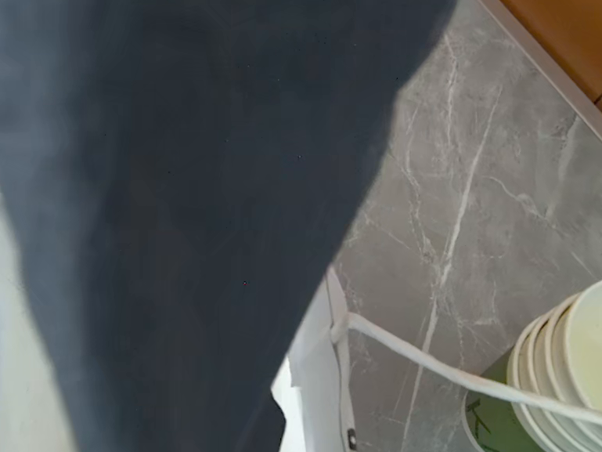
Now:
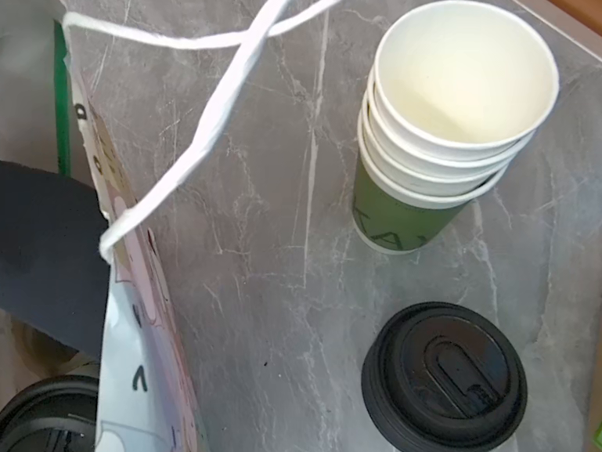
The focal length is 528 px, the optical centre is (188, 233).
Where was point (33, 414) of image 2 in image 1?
out of view
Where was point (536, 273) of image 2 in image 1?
out of view
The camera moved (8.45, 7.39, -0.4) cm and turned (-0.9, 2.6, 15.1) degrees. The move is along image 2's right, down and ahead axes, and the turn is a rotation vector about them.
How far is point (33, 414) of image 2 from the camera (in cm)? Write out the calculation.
In image 1: out of view, so can't triangulate
Depth by eye: about 23.1 cm
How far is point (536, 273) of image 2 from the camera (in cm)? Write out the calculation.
In image 1: out of view, so can't triangulate
Depth by eye: about 38.5 cm
